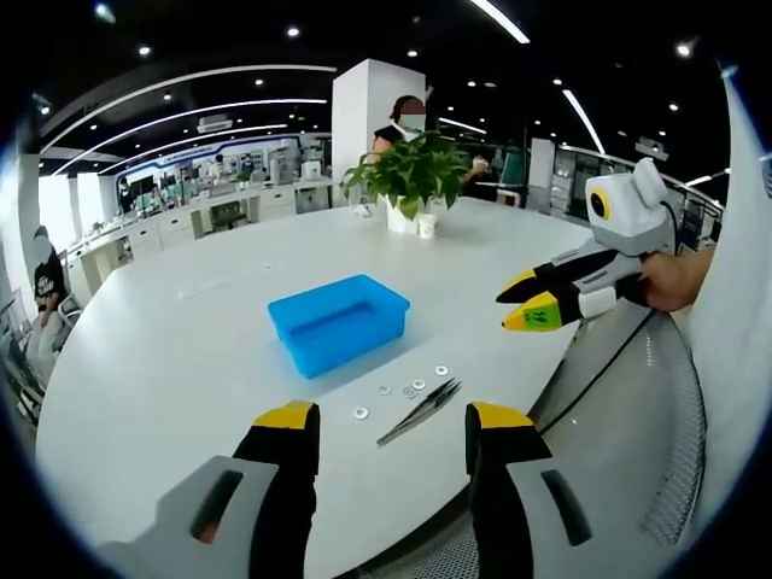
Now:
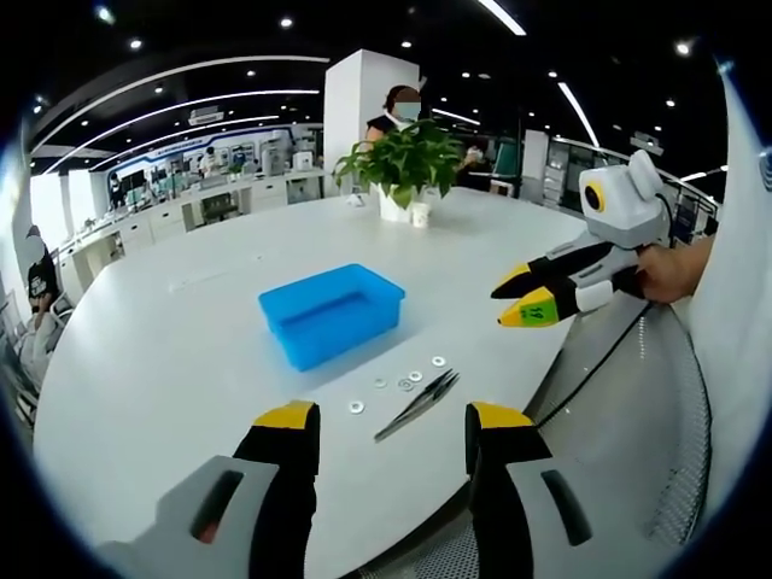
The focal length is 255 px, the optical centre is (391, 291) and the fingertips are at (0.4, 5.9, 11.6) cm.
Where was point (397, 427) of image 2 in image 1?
[400, 432]
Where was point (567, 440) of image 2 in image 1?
[568, 445]
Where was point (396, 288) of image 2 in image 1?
[401, 299]
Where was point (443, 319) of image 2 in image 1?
[448, 329]
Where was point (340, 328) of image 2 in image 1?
[347, 337]
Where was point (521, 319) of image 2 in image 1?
[525, 322]
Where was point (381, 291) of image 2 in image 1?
[387, 301]
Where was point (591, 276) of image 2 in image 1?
[595, 282]
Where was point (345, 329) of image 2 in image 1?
[352, 339]
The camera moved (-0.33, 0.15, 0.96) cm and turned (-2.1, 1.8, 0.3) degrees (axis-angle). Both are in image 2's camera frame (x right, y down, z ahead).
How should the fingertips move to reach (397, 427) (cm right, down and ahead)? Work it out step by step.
Same point in image 1: (400, 432)
Lens distortion: too large to triangulate
Estimated depth ≈ 21.7 cm
Right of the camera ≈ 0.6 cm
Down from the camera ≈ 12.8 cm
From the fingertips = (right, down, depth) - fingertips = (0.6, 12.8, 21.7) - (0.4, 5.9, 11.6) = (0.2, 6.9, 10.1) cm
Is that point where the fingertips would close? no
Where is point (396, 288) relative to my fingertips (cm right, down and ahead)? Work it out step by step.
Same point in image 1: (401, 299)
Lens distortion: small
With the camera's turn undone = (401, 299) rotated by (2.1, -1.8, -0.3) degrees = (393, 290)
Shift in x = 393 - 396 = -3 px, too small to triangulate
Estimated depth ≈ 33.6 cm
Right of the camera = (x - centre x) * depth / focal length = (396 - 391) * 33.6 / 255 = 0.7 cm
Down from the camera = (y - centre y) * depth / focal length = (288 - 291) * 33.6 / 255 = -0.4 cm
From the fingertips = (right, down, depth) - fingertips = (0.7, -0.4, 33.6) - (0.4, 5.9, 11.6) = (0.3, -6.3, 22.0) cm
Is that point where the fingertips would close? no
